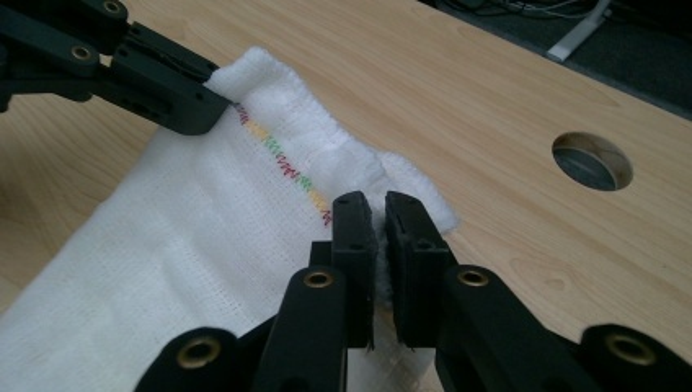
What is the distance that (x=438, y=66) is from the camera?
27.8 centimetres

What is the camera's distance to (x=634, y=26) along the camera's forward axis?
1542mm

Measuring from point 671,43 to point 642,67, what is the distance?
267mm

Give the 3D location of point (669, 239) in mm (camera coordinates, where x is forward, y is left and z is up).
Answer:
(198, -182, -25)

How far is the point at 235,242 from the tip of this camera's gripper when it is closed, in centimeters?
4.9

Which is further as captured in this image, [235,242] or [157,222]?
[157,222]

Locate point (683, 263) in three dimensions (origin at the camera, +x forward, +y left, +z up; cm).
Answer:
(19.0, -18.2, -3.7)

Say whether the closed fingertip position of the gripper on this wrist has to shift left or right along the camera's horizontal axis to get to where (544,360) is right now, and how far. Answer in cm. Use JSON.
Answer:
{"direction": "right", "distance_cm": 1.9}

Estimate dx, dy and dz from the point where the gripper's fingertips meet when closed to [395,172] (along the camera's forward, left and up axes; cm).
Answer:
(-0.4, -0.6, 1.4)

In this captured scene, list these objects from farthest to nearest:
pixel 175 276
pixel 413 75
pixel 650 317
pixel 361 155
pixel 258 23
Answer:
pixel 258 23
pixel 413 75
pixel 650 317
pixel 175 276
pixel 361 155

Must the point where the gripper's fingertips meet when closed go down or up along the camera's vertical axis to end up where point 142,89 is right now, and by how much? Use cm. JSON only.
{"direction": "up", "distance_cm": 4.4}

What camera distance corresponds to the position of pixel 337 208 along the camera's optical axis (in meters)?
0.089

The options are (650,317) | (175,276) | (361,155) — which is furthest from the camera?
(650,317)

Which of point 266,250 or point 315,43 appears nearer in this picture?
point 266,250

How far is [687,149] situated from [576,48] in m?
1.493

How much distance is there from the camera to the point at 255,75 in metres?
0.121

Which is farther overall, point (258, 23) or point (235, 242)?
point (258, 23)

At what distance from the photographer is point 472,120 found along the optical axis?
245 millimetres

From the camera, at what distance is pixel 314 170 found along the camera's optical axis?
0.367 ft

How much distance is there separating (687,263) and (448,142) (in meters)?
0.143

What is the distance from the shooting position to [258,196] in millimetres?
120

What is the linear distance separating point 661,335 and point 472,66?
209mm

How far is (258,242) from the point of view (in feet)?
0.381

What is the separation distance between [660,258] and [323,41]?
0.875ft

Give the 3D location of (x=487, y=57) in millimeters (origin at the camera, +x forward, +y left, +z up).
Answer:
(288, -115, 112)

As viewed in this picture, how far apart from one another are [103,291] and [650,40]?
2061 millimetres

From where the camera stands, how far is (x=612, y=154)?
0.240m
